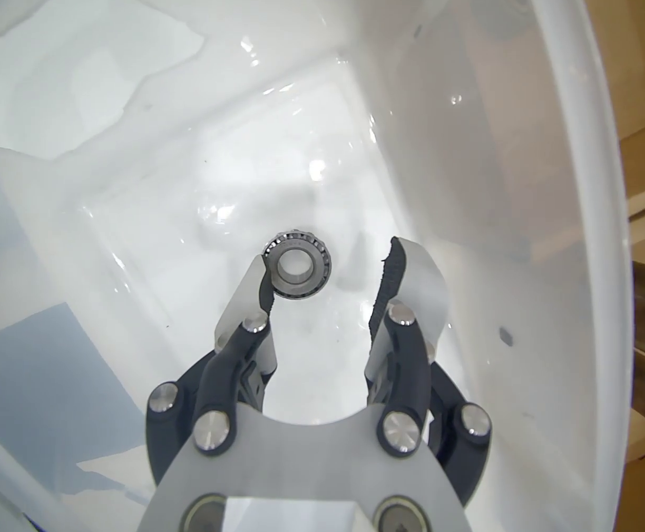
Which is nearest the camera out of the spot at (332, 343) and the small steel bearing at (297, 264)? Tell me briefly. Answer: The small steel bearing at (297, 264) is nearer the lens.
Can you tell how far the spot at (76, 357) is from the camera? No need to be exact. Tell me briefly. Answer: Looks like 16 centimetres.
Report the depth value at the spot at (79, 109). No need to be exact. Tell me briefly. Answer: That's 12 centimetres.
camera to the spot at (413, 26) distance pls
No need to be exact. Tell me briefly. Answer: Estimated at 7 centimetres.
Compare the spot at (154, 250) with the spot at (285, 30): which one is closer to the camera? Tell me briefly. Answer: The spot at (285, 30) is the nearer one.
